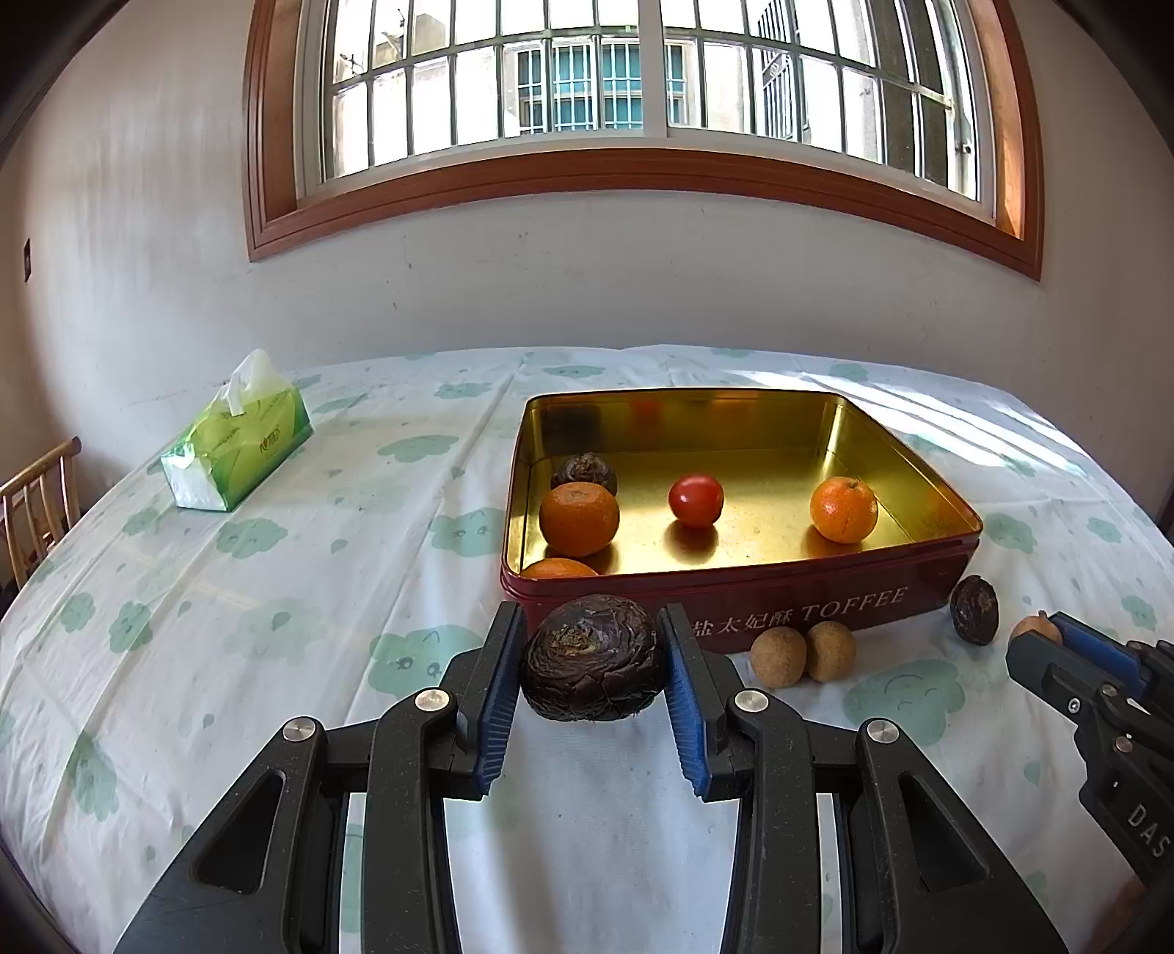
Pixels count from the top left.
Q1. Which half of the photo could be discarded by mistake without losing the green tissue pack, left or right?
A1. right

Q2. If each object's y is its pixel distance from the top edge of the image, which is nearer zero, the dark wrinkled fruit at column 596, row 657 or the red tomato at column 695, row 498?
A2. the red tomato

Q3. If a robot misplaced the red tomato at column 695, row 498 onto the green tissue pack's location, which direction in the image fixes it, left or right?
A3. right

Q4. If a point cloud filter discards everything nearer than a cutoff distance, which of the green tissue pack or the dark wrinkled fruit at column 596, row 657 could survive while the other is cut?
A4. the green tissue pack

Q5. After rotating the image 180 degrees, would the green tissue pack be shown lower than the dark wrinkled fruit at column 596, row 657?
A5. yes

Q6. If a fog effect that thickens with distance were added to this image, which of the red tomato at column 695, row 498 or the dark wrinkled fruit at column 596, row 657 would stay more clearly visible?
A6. the dark wrinkled fruit

